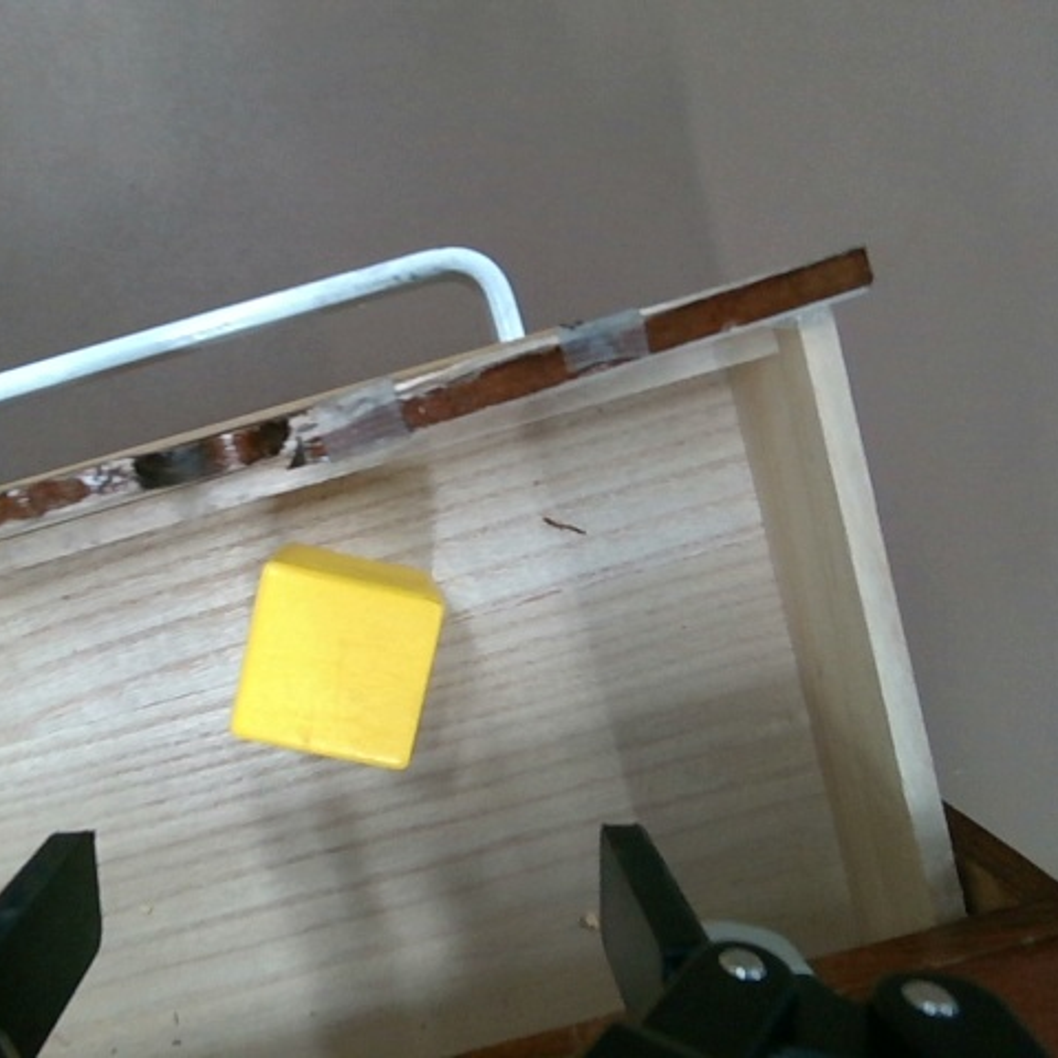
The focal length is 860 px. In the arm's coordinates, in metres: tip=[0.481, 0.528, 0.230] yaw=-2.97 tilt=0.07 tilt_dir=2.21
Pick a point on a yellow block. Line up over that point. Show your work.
Yellow block: at (344, 629)
Spot straight below the gripper: (355, 707)
Error right in the image: about -0.002 m
Error up in the image: about 0.022 m
Image right, in the arm's axes = (cos(yaw), sin(yaw)) = (cos(-2.97), sin(-2.97)) = (-0.985, -0.171)
Image up, in the arm's axes = (-sin(yaw), cos(yaw)) = (0.171, -0.985)
Move = error right * image right + error up * image up = -0.002 * (-0.985, -0.171) + 0.022 * (0.171, -0.985) = (0.006, -0.021) m
New position = tip + move = (0.481, 0.528) + (0.006, -0.021) = (0.487, 0.507) m
Length of the move = sqrt(0.006^2 + (-0.021)^2) = 0.022 m
Lined up before moving (within 0.02 m)? 0.022 >= 0.02, so no
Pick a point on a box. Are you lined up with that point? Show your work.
Box: at (633, 501)
Spot straight below the gripper: (355, 707)
Error right in the image: about 0.090 m
Error up in the image: about 0.047 m
Image right, in the arm's axes = (cos(yaw), sin(yaw)) = (cos(-2.97), sin(-2.97)) = (-0.985, -0.171)
Image up, in the arm's axes = (-sin(yaw), cos(yaw)) = (0.171, -0.985)
Move = error right * image right + error up * image up = 0.090 * (-0.985, -0.171) + 0.047 * (0.171, -0.985) = (-0.081, -0.062) m
New position = tip + move = (0.481, 0.528) + (-0.081, -0.062) = (0.400, 0.466) m
Length of the move = sqrt((-0.081)^2 + (-0.062)^2) = 0.102 m
Lined up (within 0.02 m)? 0.102 >= 0.02, so no
